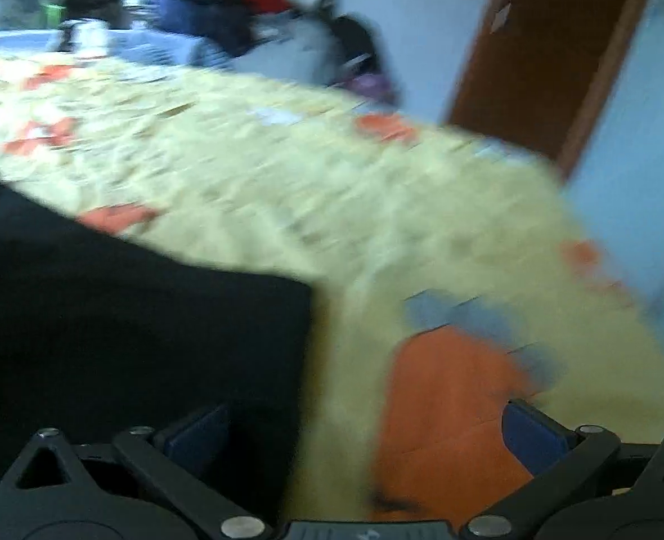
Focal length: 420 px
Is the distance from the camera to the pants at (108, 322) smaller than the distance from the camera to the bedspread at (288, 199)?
yes

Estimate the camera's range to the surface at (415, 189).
around 15.2 inches

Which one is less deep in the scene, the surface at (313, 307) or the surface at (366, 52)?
the surface at (313, 307)

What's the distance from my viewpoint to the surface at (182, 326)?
around 7.2 inches

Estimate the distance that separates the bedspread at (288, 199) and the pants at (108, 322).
around 7.1 inches

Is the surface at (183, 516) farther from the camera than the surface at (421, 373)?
no

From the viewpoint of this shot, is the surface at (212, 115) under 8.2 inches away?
no

